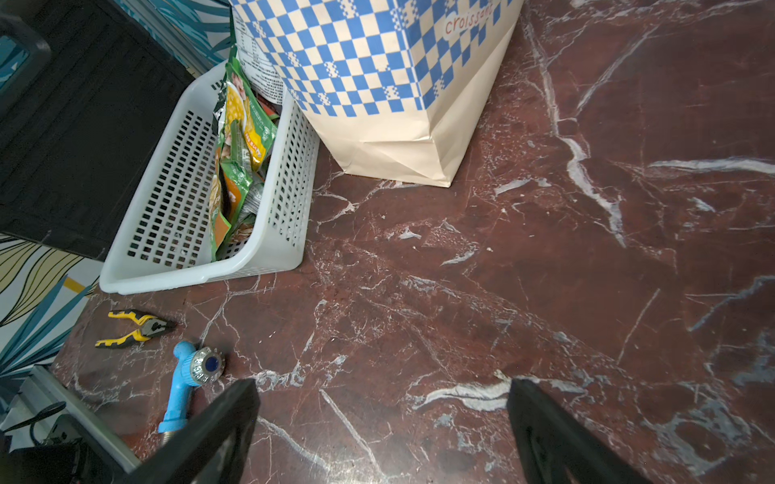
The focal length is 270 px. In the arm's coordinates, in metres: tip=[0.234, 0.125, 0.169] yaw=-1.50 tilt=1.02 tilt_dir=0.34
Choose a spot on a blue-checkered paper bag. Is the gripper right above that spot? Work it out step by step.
Blue-checkered paper bag: at (386, 67)
Where the gripper would land: (459, 396)
Error right in the image ~ -0.004 m
Error up in the image ~ 0.199 m
Image right, in the arm's axes = (cos(yaw), sin(yaw)) = (cos(-1.50), sin(-1.50)) = (0.071, -0.997)
Image up, in the arm's axes = (-sin(yaw), cos(yaw)) = (0.997, 0.071)
Move = error right * image right + error up * image up = -0.004 * (0.071, -0.997) + 0.199 * (0.997, 0.071) = (0.198, 0.018) m
New position = tip + move = (0.234, 0.125) + (0.198, 0.018) = (0.432, 0.143) m
Distance to move = sqrt(0.198**2 + 0.018**2) = 0.199 m
Lined up (within 0.02 m)? 0.199 >= 0.02, so no
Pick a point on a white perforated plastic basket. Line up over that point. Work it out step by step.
White perforated plastic basket: at (160, 253)
Where the gripper would land: (459, 396)
Error right in the image ~ -0.386 m
Error up in the image ~ 0.163 m
Image right, in the arm's axes = (cos(yaw), sin(yaw)) = (cos(-1.50), sin(-1.50)) = (0.071, -0.997)
Image up, in the arm's axes = (-sin(yaw), cos(yaw)) = (0.997, 0.071)
Move = error right * image right + error up * image up = -0.386 * (0.071, -0.997) + 0.163 * (0.997, 0.071) = (0.135, 0.396) m
New position = tip + move = (0.234, 0.125) + (0.135, 0.396) = (0.369, 0.521) m
Distance to move = sqrt(0.135**2 + 0.396**2) = 0.418 m
Already lined up (within 0.02 m)? 0.418 >= 0.02, so no
